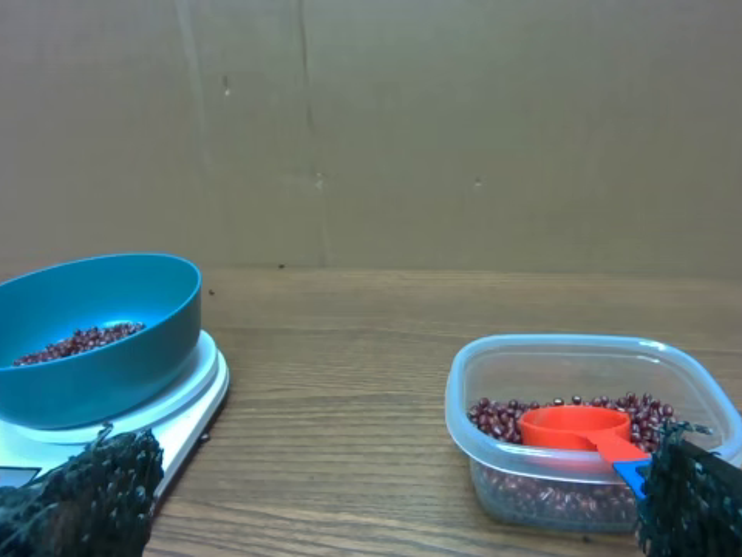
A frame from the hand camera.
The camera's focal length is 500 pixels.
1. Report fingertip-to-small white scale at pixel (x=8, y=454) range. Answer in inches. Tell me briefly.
14.4 inches from the fingertips.
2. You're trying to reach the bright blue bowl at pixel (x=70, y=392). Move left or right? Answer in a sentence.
Pretty sure it's left.
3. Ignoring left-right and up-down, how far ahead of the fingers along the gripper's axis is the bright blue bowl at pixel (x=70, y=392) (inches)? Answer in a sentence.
The bright blue bowl at pixel (x=70, y=392) is 6.7 inches ahead.
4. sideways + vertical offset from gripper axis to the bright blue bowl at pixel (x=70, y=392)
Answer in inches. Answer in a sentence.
To line the gripper up with the bright blue bowl at pixel (x=70, y=392) in its own frame, it should move 8.1 inches left and 4.6 inches down.
